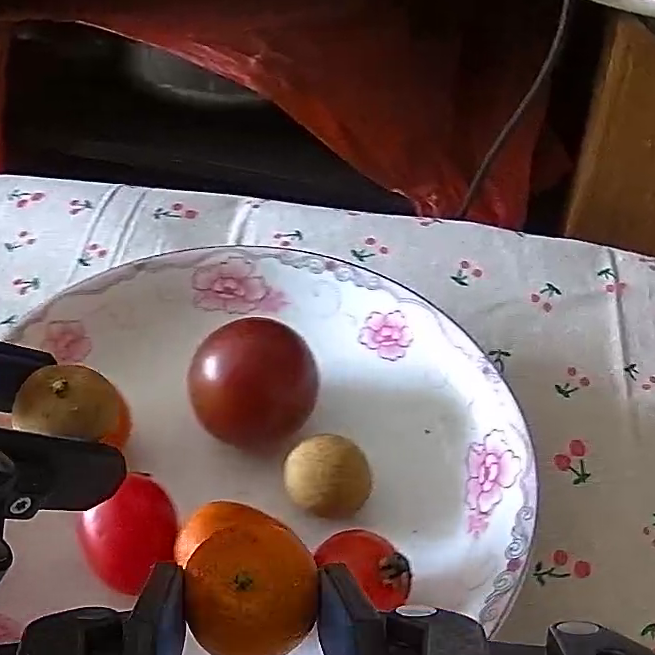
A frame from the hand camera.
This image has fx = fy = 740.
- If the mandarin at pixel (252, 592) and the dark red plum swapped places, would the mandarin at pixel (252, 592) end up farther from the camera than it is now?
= yes
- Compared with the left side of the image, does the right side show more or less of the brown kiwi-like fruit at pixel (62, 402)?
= less
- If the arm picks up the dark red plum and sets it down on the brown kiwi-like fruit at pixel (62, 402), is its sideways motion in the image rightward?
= no
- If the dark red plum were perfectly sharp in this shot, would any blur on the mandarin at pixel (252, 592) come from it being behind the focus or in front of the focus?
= in front of the focus
